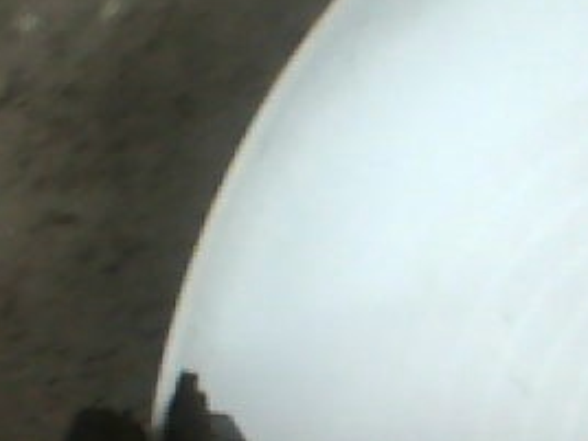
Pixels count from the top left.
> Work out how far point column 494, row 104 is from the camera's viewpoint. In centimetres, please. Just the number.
17.0
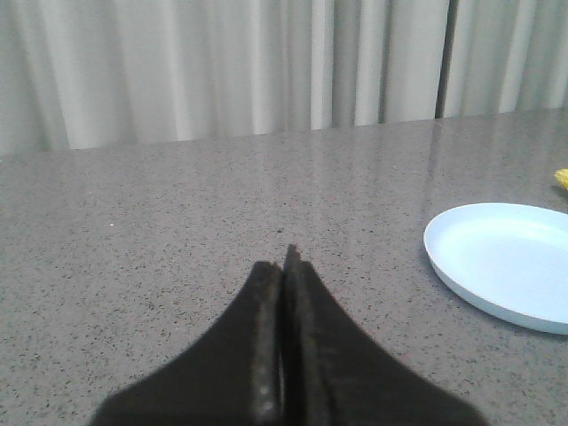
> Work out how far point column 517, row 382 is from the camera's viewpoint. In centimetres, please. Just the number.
28.7
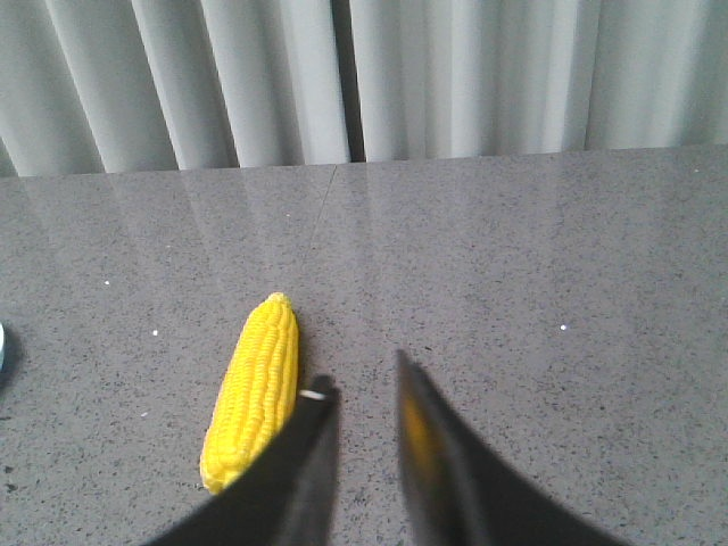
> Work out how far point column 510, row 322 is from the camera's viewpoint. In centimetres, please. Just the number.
44.8
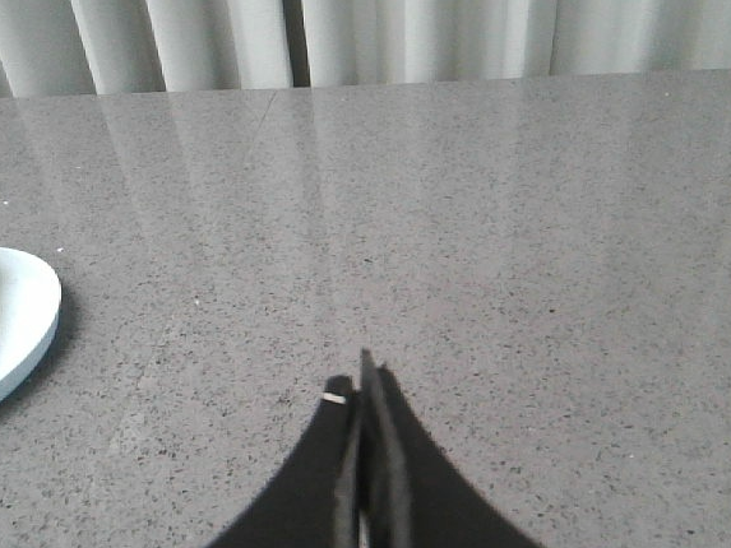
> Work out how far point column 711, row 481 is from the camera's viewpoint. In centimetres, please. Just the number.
28.6
